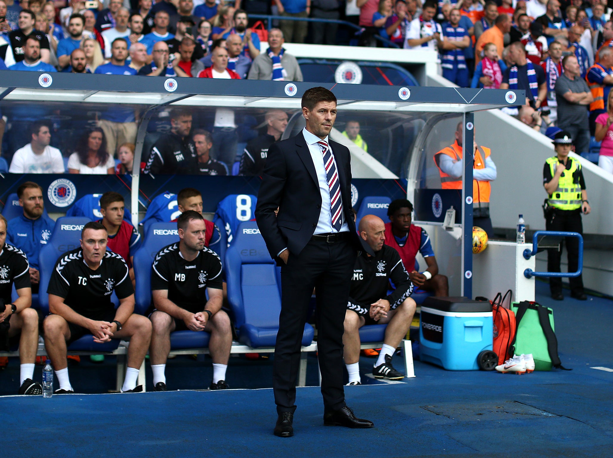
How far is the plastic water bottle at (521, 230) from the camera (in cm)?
1357.8
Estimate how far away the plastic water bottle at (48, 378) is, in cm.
1006.2
